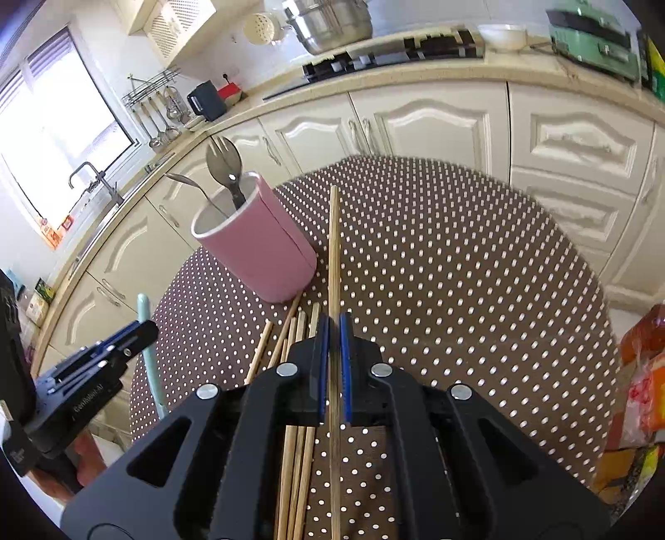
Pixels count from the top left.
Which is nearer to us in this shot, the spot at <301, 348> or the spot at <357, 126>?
spot at <301, 348>
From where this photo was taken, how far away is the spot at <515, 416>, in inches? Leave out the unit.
4.4
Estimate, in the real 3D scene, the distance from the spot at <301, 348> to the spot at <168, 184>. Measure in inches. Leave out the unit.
46.6
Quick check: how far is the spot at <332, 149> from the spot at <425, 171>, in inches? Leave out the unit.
21.6
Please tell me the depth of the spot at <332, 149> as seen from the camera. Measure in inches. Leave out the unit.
31.1
